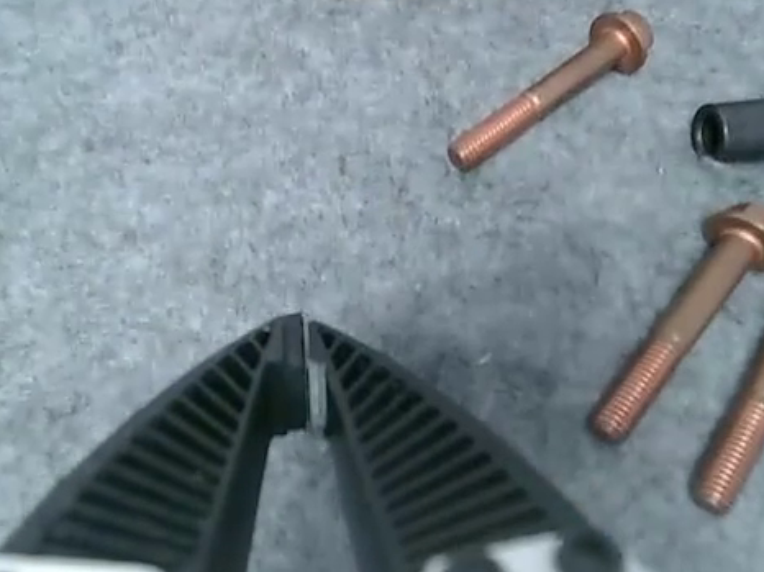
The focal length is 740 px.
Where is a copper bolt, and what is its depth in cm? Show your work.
Location: (620, 35)
Endpoints: (467, 171), (645, 21)
Size in the image = √((645 − 467)² + (171 − 21)²) = 233 px
Actual size ≈ 7.2 cm
Depth = focal length × actual size ÷ size in the image = 740 × 7.2 ÷ 233 = 22.9 cm
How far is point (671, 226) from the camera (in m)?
0.207
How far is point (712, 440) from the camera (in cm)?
17.8
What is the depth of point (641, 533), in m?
0.168
